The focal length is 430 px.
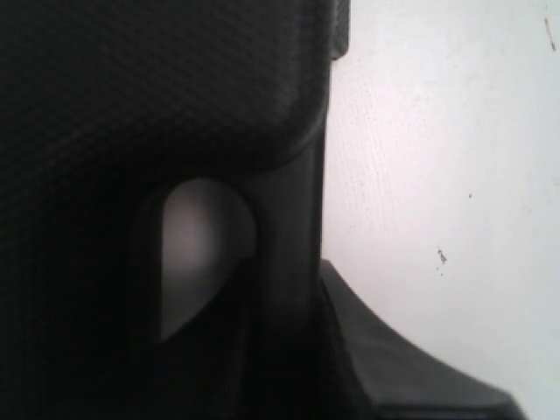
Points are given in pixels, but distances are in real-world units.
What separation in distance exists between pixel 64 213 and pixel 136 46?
31mm

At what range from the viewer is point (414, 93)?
12.8cm

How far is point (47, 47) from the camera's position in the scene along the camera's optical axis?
7.2 centimetres

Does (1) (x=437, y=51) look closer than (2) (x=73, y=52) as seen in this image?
No

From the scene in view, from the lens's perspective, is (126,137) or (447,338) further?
(447,338)

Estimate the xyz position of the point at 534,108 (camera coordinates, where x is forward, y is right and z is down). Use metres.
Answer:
(0.130, 0.076, -0.025)

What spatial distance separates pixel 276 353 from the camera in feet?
0.230

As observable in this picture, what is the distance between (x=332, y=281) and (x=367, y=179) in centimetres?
3.9

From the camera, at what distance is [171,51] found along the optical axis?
0.236 feet

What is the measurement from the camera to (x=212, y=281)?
12.2 centimetres

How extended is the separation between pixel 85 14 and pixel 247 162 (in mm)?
36

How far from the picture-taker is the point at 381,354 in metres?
0.069

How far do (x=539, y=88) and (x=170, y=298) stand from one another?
124 millimetres

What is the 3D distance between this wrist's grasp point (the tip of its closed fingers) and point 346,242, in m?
0.028

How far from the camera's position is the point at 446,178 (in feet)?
0.428

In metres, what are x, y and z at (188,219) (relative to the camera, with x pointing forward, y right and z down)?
(0.120, -0.025, 0.007)

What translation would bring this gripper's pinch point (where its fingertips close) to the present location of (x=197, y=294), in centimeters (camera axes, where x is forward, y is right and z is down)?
(0.2, -2.5, -0.5)

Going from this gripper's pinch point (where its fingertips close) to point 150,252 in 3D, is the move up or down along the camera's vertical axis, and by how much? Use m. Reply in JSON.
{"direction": "up", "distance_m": 0.019}

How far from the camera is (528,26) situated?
0.128 metres

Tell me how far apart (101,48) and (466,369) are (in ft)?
0.440

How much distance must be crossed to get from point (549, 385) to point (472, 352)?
0.093ft

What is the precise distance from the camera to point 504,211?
0.132m

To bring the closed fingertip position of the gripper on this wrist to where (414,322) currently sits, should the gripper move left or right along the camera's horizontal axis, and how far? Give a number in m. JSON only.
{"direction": "right", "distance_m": 0.040}

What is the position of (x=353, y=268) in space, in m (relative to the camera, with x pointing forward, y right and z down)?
(0.131, 0.023, 0.023)

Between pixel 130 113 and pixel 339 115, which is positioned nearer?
pixel 130 113
